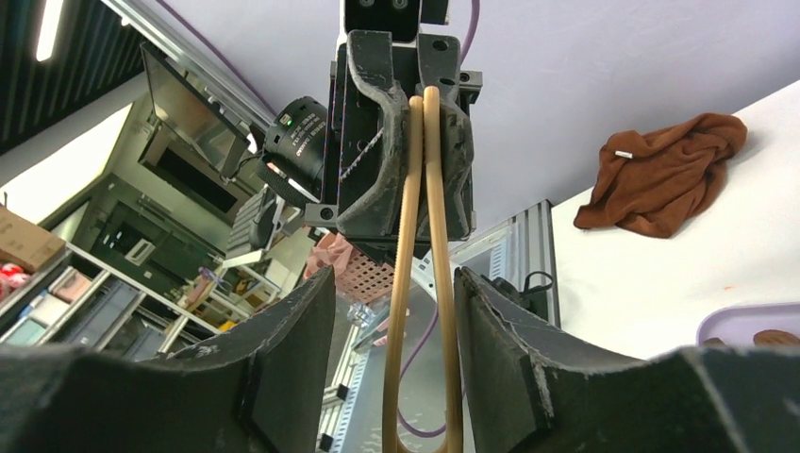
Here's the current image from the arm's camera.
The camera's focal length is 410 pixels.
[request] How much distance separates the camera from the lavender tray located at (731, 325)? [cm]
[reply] 41.2 centimetres
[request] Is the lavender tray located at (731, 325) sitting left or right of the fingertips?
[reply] right
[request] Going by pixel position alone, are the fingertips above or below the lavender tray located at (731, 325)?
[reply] above
